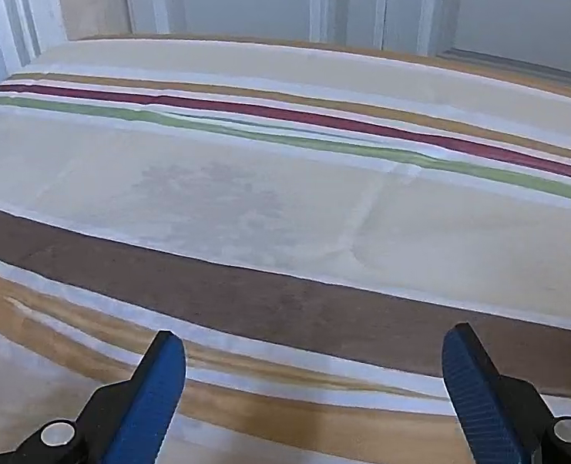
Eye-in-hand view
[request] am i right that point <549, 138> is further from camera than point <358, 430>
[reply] Yes.
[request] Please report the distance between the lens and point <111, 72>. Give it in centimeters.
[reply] 33.3
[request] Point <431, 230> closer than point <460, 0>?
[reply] Yes.
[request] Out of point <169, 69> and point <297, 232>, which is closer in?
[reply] point <297, 232>
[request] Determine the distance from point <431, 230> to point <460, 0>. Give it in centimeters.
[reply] 48.1
